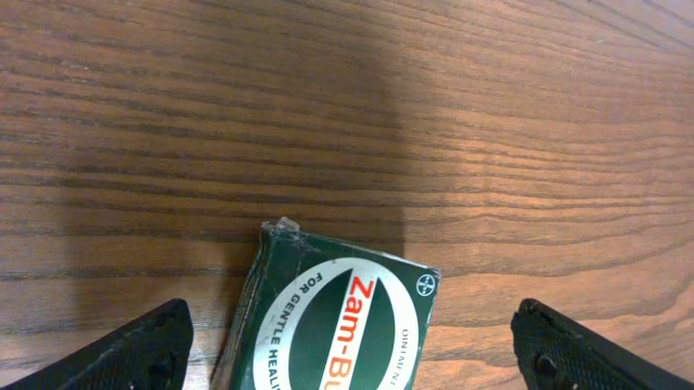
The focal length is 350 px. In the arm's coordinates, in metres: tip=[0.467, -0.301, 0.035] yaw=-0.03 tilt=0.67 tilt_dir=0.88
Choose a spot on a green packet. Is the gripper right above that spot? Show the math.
Green packet: at (333, 314)
Spot straight below the gripper: (336, 314)
Offset right in the image ≈ -0.001 m
Offset up in the image ≈ 0.000 m
Image right, in the arm's axes = (cos(yaw), sin(yaw)) = (cos(-0.03), sin(-0.03)) = (1.000, -0.030)
Image up, in the arm's axes = (-sin(yaw), cos(yaw)) = (0.030, 1.000)
Move = offset right × image right + offset up × image up = -0.001 × (1.000, -0.030) + 0.000 × (0.030, 1.000) = (-0.001, 0.000) m
New position = tip + move = (0.467, -0.301) + (-0.001, 0.000) = (0.466, -0.301) m
Distance to move = √((-0.001)² + 0.000²) = 0.001 m
Lined up (within 0.02 m)? 0.001 < 0.02, so yes
